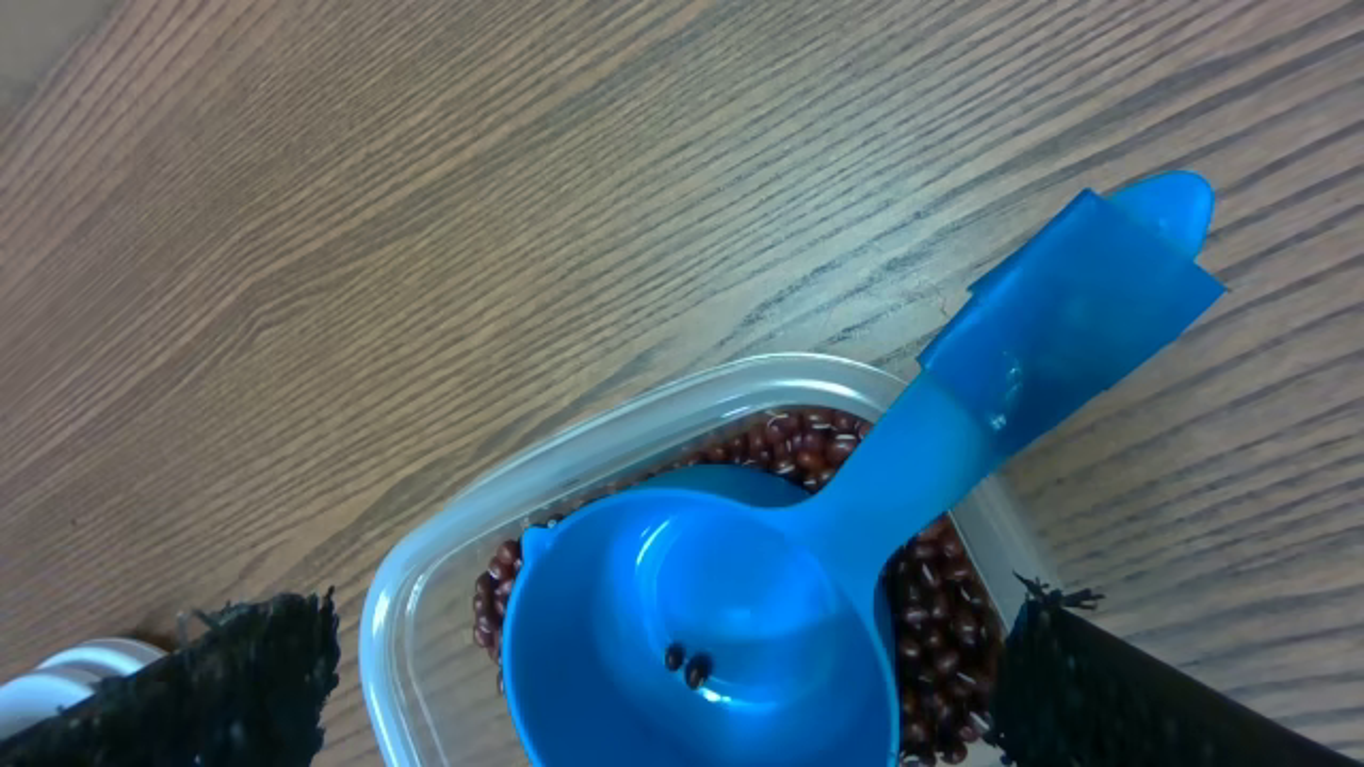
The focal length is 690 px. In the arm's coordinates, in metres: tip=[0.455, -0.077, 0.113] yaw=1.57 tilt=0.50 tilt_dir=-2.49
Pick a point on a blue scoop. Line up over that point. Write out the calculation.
Blue scoop: at (704, 572)
Going straight down, the gripper lands at: (806, 483)
Offset right in the picture ≈ -0.021 m
Offset up in the picture ≈ -0.019 m
Picture right, in the arm's axes = (cos(yaw), sin(yaw)) = (cos(1.57), sin(1.57)) = (0.001, 1.000)
Picture up, in the arm's axes = (-sin(yaw), cos(yaw)) = (-1.000, 0.001)
Move = offset right × picture right + offset up × picture up = -0.021 × (0.001, 1.000) + (-0.019) × (-1.000, 0.001) = (0.019, -0.021) m
New position = tip + move = (0.455, -0.077) + (0.019, -0.021) = (0.474, -0.098) m
Length of the move = √(0.019² + (-0.021)²) = 0.028 m
Lined up already (within 0.02 m)? 0.028 ≥ 0.02, so no
